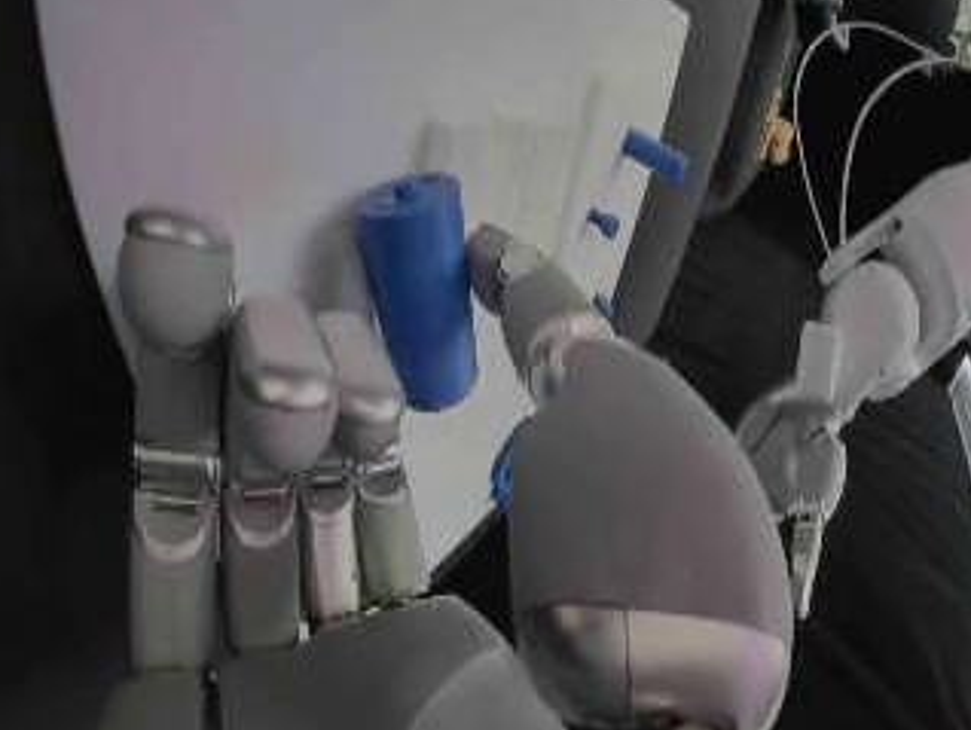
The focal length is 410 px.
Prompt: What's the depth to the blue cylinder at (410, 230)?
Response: 12.8 centimetres.

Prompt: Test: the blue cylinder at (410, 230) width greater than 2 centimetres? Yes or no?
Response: Yes.

